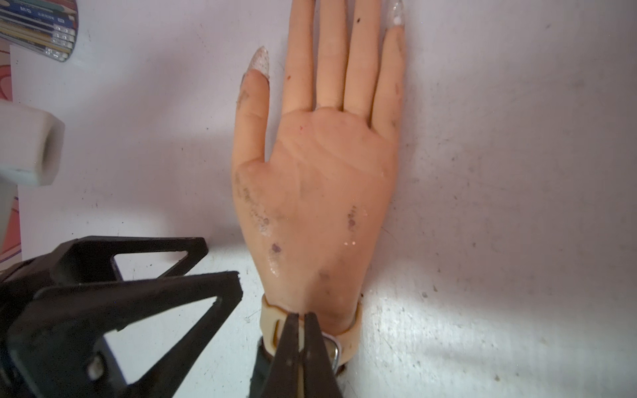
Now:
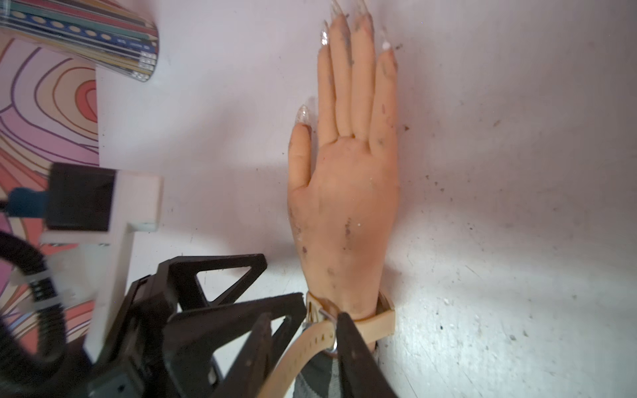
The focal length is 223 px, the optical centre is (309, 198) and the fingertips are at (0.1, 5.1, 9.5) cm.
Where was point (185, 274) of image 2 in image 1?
[97, 256]
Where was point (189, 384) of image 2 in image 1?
[50, 379]
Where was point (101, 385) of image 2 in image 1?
out of view
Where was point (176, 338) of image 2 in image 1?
[39, 316]
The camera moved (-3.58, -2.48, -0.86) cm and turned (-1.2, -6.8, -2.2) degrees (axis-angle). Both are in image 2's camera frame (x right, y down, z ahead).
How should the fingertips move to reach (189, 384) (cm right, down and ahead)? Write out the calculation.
In image 1: (50, 379)
Lens distortion: small
Without the rotation = (50, 379) rotated by (1.2, 6.8, 2.2) degrees = (102, 343)
Disparity in x = 102 - 189 = -87 px
Pixels from centre = 102 - 309 = -207 px
Depth = (focal length · move right - pixels from centre · move ahead) / disparity = (223 · (-3.58) - (-207) · (-0.86)) / (-87) = (-798.34 - 178.02) / (-87) = -976.36 / (-87) = 11.2 cm
Right of the camera ≈ -6.1 cm
Down from the camera ≈ 8.7 cm
From the fingertips = (right, down, depth) - fingertips = (-6.1, 8.7, 11.2) - (0.1, 5.1, 9.5) = (-6.2, 3.6, 1.7) cm
Would the fingertips close on that exact spot? no
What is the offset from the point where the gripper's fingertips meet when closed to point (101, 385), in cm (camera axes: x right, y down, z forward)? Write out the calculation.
In image 1: out of view, so can't triangulate
Depth ≈ 9.8 cm
Right of the camera ≈ -9.2 cm
Down from the camera ≈ 7.7 cm
From the fingertips = (right, down, depth) - fingertips = (-9.2, 7.7, 9.8) - (0.1, 5.1, 9.5) = (-9.3, 2.6, 0.3) cm
Would the fingertips close on that exact spot? no
